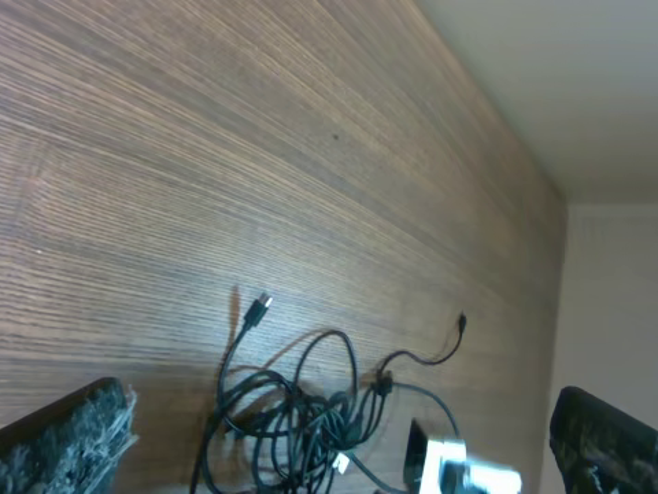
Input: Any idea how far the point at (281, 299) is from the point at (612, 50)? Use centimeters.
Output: It comes to 45.1 centimeters.
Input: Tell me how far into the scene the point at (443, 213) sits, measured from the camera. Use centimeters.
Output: It's about 50.7 centimeters away.
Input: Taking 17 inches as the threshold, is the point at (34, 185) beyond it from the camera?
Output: no
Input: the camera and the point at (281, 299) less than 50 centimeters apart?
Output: yes
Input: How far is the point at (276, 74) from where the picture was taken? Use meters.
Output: About 0.321 meters.
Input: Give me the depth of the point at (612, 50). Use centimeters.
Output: About 47.1 centimeters.
